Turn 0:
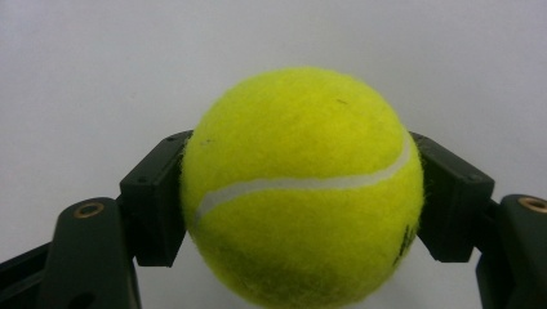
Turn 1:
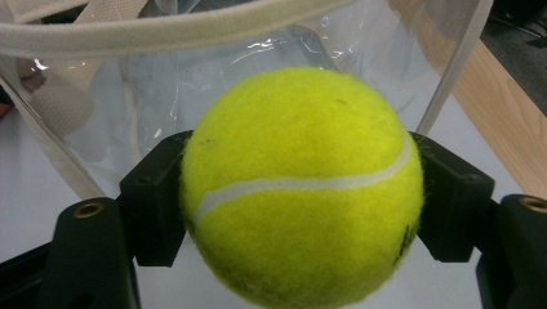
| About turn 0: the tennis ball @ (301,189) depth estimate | 0.059 m. |
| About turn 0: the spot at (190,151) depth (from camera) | 0.075 m. |
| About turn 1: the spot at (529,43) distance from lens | 1.247 m. |
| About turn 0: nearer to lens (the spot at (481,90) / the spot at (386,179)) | The spot at (386,179). |
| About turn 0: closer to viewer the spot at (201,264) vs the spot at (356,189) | The spot at (356,189). |
